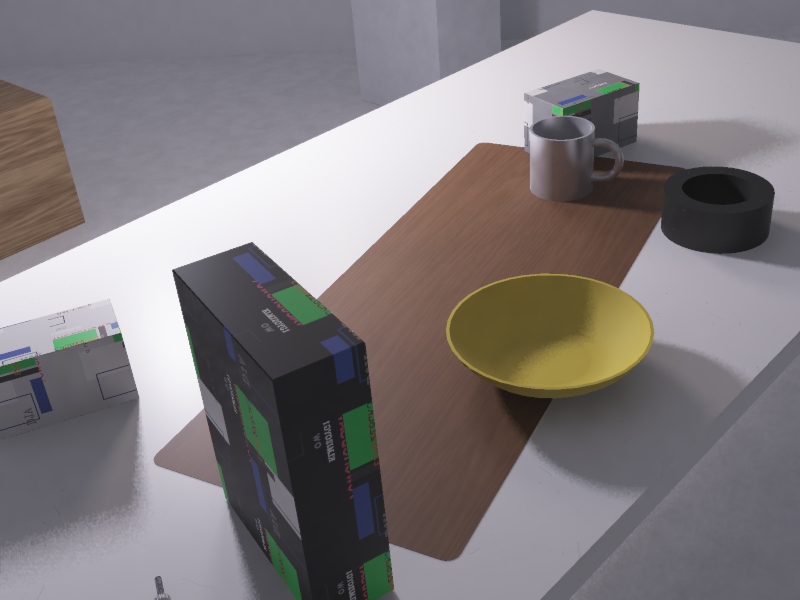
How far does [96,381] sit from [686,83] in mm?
994

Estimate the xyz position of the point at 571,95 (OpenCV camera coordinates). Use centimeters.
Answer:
(21.6, -25.8, 122.8)

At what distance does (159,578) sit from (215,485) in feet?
0.346

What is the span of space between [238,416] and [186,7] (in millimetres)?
3637

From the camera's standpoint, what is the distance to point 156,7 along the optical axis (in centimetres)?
397.3

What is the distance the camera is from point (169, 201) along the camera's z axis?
290.7cm

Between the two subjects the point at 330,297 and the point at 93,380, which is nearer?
the point at 93,380

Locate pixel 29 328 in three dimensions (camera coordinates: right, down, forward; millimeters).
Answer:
(-333, 26, 875)

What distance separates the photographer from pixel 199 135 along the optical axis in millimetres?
3332

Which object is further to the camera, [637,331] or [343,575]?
[637,331]

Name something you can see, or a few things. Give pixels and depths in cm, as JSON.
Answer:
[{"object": "bowl", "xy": [550, 334], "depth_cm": 92.4}]

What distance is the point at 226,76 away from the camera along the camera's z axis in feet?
12.573

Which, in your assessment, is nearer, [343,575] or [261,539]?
[343,575]

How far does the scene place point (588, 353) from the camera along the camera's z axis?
89.4 cm

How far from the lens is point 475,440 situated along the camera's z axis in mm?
810

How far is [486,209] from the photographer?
1160mm

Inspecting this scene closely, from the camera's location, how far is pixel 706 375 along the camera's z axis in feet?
2.823

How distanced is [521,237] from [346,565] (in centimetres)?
54.2
